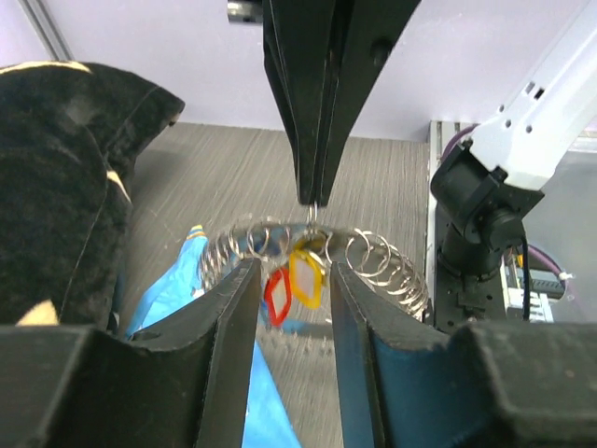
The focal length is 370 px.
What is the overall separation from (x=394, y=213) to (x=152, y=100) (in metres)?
0.366

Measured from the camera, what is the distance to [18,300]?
0.266 meters

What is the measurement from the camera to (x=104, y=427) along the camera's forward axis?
0.039 meters

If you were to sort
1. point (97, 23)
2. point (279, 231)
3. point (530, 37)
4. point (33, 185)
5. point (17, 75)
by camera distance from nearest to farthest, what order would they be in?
point (279, 231)
point (33, 185)
point (17, 75)
point (530, 37)
point (97, 23)

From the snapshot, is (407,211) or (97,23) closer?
(407,211)

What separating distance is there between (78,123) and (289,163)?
0.301 metres

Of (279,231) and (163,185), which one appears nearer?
(279,231)

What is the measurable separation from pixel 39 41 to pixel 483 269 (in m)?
0.863

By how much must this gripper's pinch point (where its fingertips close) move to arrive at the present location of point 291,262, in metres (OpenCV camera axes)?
(-0.001, 0.002, 0.038)

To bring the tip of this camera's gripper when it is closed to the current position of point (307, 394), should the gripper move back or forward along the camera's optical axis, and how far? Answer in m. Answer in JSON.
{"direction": "forward", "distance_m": 0.197}

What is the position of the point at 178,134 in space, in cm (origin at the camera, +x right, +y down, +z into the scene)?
(-22.4, -17.0, 68.2)

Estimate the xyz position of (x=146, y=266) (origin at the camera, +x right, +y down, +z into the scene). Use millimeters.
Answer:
(-195, 53, 470)

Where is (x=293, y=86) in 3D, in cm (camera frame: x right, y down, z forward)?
(-0.2, -5.1, 13.3)

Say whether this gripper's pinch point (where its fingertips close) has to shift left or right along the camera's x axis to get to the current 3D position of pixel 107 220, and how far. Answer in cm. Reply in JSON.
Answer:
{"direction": "left", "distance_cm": 18.7}

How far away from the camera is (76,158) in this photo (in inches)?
14.30

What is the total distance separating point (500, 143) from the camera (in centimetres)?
30.4

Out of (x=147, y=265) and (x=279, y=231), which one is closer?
(x=279, y=231)

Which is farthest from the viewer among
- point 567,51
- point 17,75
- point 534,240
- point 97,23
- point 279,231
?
point 97,23

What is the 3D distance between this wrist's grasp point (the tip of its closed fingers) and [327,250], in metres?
0.041

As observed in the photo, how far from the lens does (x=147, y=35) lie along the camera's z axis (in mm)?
666

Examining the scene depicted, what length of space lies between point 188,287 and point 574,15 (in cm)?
62.4

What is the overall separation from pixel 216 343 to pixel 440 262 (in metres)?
0.396

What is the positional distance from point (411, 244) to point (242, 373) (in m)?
0.390

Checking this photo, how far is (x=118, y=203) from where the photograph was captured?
38.1 cm

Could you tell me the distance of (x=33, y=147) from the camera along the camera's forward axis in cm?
33.9

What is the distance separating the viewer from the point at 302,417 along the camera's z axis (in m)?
0.332

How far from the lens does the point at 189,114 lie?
0.744 meters
